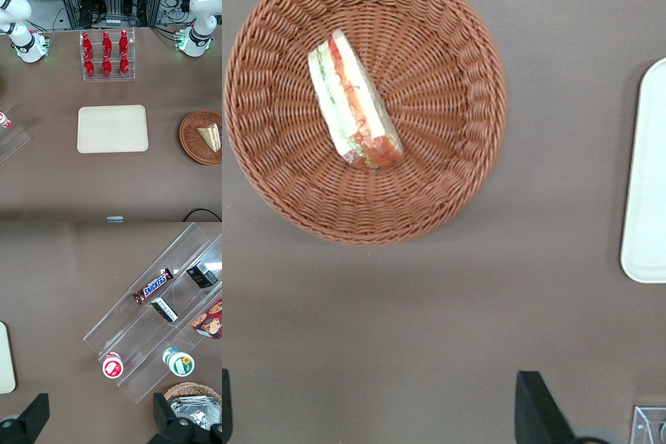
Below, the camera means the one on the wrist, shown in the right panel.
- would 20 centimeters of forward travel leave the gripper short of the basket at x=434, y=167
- Yep.
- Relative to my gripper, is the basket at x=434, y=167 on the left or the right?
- Right.
